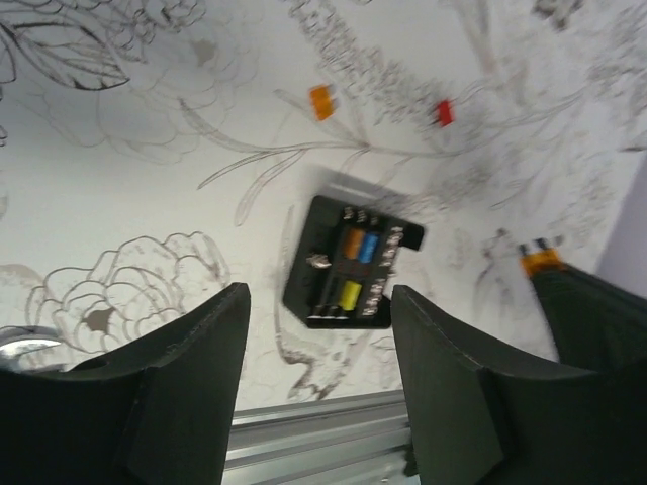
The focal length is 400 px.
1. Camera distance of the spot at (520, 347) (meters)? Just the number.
0.541
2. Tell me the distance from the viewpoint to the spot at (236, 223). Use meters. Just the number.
0.244
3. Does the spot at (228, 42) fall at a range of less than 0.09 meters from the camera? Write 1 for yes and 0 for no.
0
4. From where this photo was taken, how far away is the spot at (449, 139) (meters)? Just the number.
0.330
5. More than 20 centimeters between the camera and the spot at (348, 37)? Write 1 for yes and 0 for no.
1
